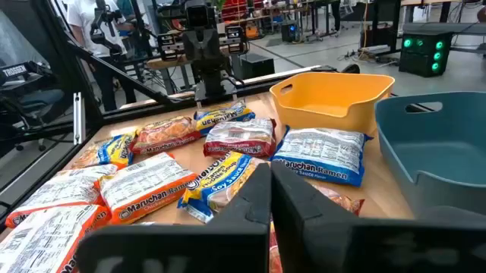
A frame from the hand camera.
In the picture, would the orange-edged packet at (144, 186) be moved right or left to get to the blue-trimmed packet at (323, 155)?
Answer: Right
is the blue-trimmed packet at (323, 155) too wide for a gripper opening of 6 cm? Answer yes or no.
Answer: Yes
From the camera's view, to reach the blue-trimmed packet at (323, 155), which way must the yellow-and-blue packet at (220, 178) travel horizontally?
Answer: Right
